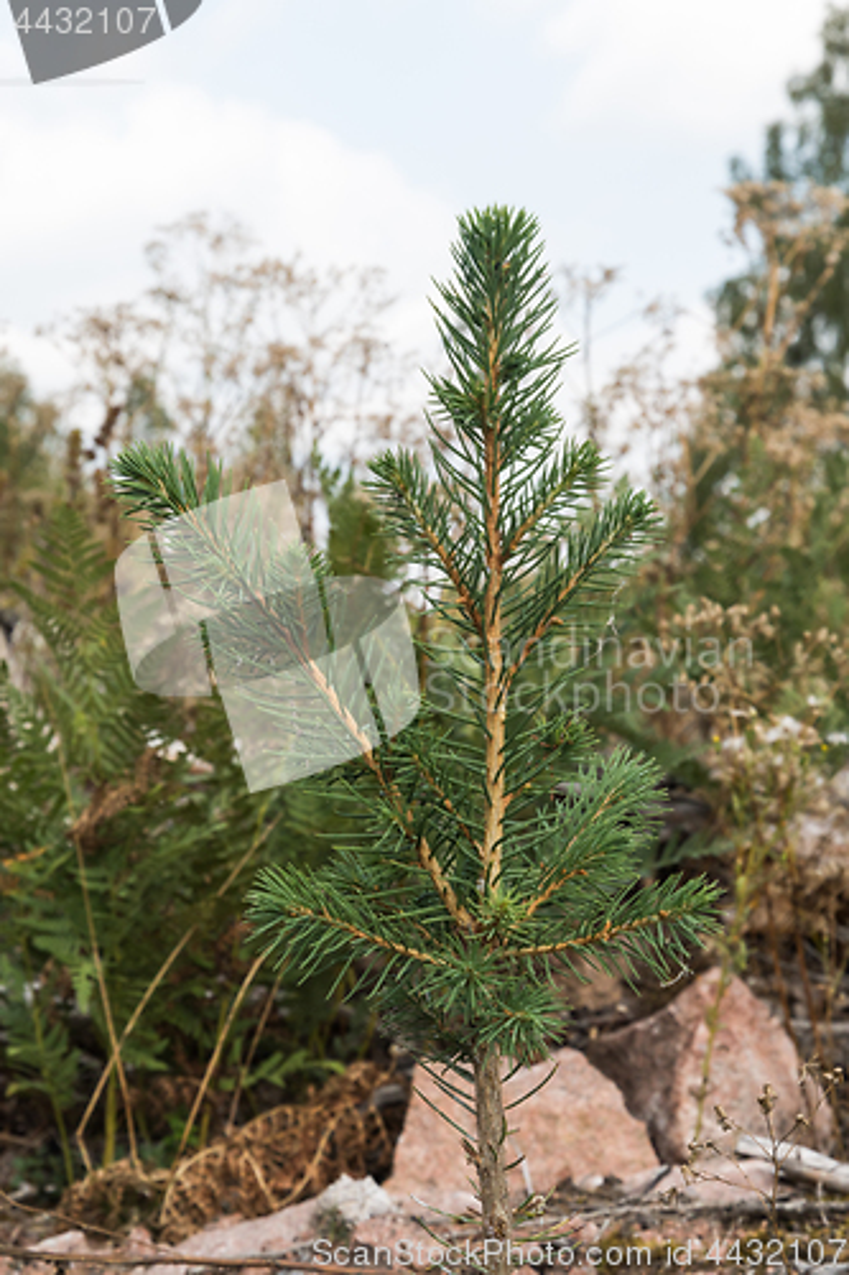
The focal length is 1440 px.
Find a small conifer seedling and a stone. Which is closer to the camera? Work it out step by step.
Small conifer seedling: at (498, 728), depth: about 43.7 cm
Stone: at (539, 1133), depth: about 66.5 cm
Depths: 43.7 < 66.5
Answer: small conifer seedling
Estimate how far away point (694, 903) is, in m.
0.420
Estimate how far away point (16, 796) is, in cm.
71.4
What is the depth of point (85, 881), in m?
0.686
